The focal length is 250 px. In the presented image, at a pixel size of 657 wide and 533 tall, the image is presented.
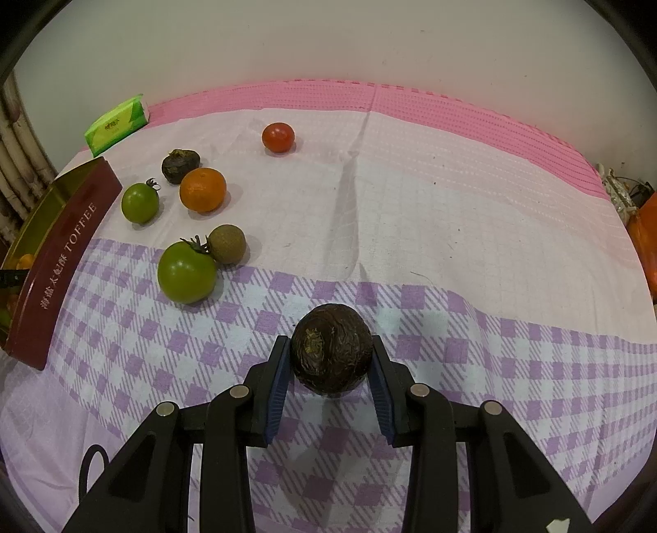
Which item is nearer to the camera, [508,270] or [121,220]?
[508,270]

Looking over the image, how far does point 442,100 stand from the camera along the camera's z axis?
307 millimetres

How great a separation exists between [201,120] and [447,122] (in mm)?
351

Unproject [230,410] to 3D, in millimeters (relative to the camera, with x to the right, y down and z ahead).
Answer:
(-30, 41, 67)

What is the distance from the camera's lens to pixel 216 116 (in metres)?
0.286

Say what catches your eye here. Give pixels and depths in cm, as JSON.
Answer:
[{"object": "purple-checked cloth", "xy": [493, 349], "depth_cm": 12.3}, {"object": "dark brown round fruit", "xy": [331, 349], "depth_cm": 10.1}]

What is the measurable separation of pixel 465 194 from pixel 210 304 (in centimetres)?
21.5

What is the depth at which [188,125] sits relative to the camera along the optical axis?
0.281 m

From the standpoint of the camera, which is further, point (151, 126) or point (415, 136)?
point (151, 126)

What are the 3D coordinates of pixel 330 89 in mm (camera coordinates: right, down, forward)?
(5, -295, 316)

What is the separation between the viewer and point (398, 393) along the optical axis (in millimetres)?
77

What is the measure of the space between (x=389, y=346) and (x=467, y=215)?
13.1cm

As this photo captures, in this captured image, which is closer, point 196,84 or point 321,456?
point 321,456

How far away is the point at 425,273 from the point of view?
0.456ft

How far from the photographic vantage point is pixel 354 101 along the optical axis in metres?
0.288

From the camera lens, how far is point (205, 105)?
0.323 meters

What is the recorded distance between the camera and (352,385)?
4.08 inches

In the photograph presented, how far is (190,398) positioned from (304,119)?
0.977 feet
